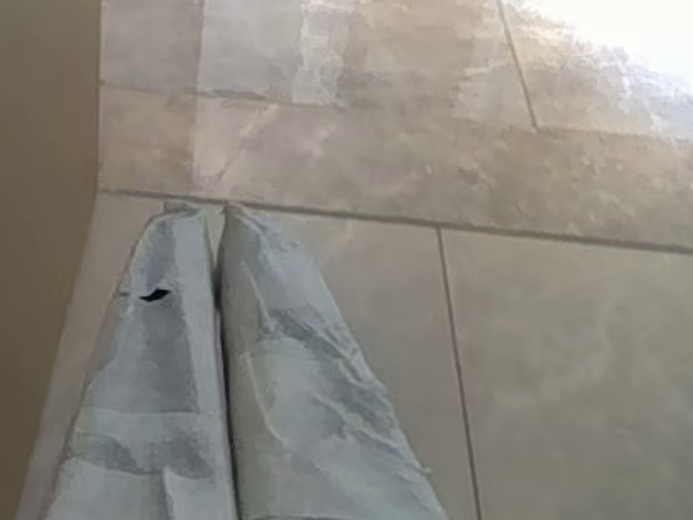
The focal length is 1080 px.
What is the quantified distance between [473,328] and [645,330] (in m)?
0.186

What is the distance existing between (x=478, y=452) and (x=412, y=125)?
0.585m

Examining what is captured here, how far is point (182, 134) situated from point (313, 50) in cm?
31.7

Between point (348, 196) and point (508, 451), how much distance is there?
0.417 m

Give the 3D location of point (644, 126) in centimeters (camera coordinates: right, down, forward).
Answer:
(39.0, -18.0, 159.5)

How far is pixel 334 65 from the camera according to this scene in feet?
5.303

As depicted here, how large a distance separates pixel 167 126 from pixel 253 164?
13.6cm

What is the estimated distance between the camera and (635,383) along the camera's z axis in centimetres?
116.8

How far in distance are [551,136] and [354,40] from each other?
34.0 centimetres

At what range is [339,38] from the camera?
1.676m

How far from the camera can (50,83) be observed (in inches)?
34.00

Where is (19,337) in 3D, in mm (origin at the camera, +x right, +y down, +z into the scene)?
(-260, 61, 823)

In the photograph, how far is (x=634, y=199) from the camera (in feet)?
4.743

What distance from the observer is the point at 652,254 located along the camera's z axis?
4.441ft

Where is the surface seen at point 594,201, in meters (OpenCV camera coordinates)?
(0.292, -0.071, 1.425)

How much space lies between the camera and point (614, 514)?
102.4 cm

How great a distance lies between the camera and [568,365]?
1.173 meters

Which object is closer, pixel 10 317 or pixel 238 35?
pixel 10 317

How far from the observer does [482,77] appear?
1648 millimetres
